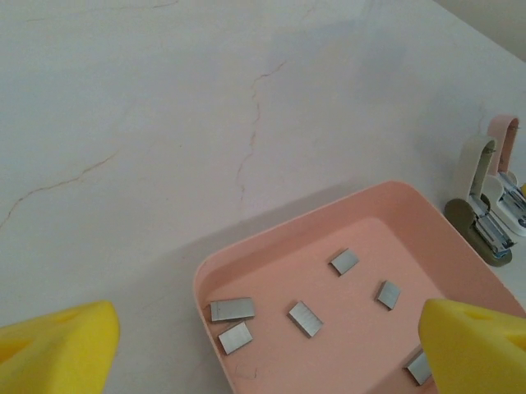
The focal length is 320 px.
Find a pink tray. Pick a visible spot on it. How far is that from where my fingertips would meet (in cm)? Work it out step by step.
Where the fingertips would meet: at (268, 316), depth ≈ 9.4 cm
Pink tray: at (247, 255), depth ≈ 20.4 cm
Forward = object depth − fingertip depth = 20.4 − 9.4 = 11.0 cm
Right of the fingertips ≈ -1.1 cm
Down from the fingertips ≈ 0.2 cm
Straight-line distance = √(forward² + right² + down²) = √(11.0² + (-1.1)² + 0.2²) = 11.1 cm
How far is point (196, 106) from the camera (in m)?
0.311
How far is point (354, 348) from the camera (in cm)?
20.7
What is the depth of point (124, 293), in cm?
20.1
